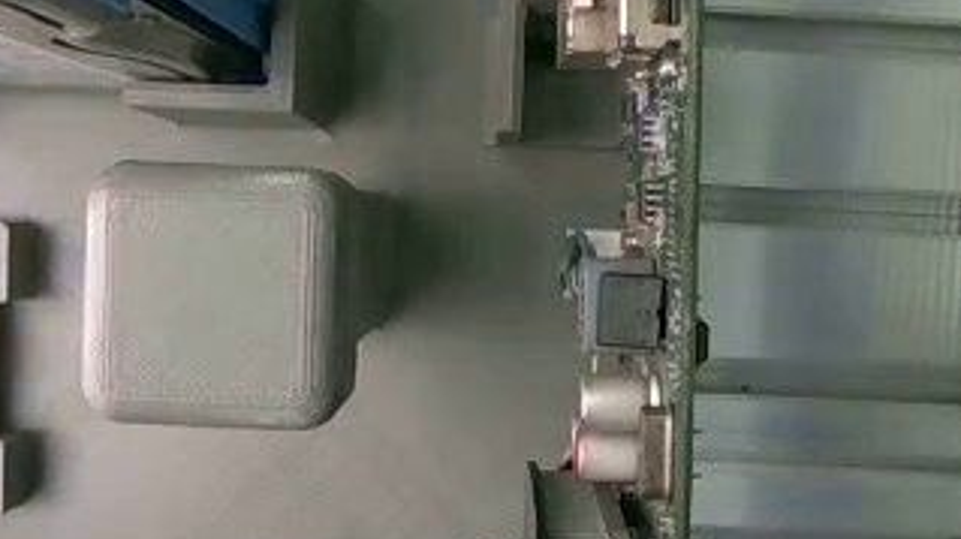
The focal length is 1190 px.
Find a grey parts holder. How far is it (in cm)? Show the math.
Location: (233, 284)
Edge pixels: (229, 424), (238, 168)
Size in pixels = √((238 − 229)² + (424 − 168)²) = 256 px
Real size ≈ 2.8 cm
Distance from the camera = focal length × real size ÷ size in pixels = 1190 × 2.8 ÷ 256 = 13.0 cm
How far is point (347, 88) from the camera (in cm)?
26.8
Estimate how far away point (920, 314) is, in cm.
27.5
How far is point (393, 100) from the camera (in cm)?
26.9
